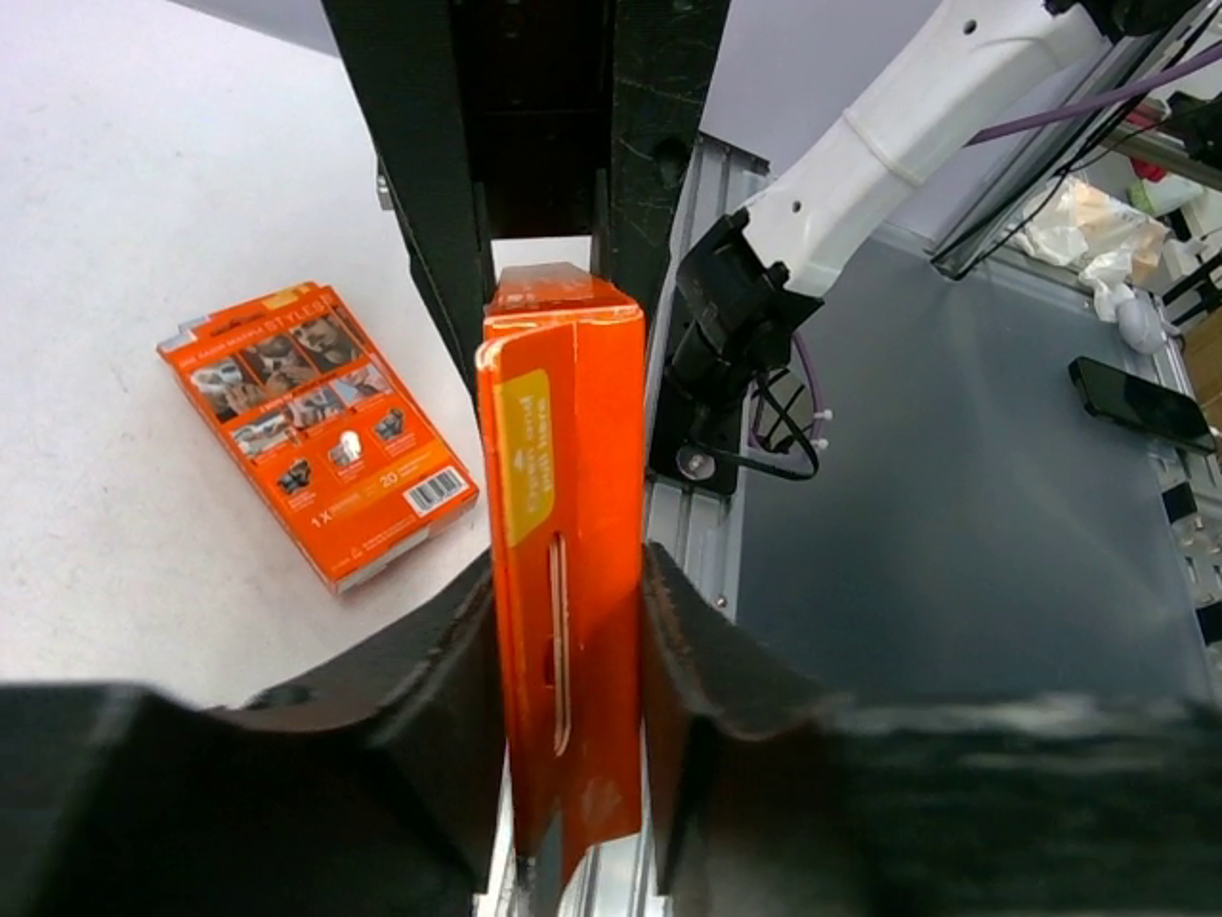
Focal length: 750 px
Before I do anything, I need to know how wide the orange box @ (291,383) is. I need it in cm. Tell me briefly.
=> 10.7 centimeters wide.
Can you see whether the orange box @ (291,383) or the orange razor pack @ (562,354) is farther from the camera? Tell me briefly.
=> The orange box is further.
